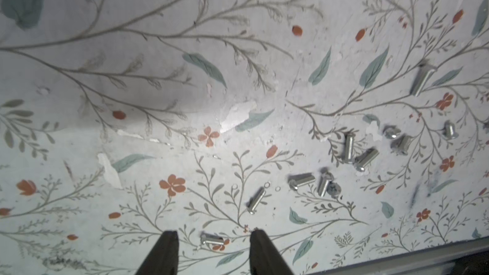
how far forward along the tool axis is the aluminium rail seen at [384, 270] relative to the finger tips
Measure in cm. 9.2cm
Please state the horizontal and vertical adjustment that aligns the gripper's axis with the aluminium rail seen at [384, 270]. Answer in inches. right: 8.1in; down: 7.2in
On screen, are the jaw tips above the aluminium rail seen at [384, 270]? yes
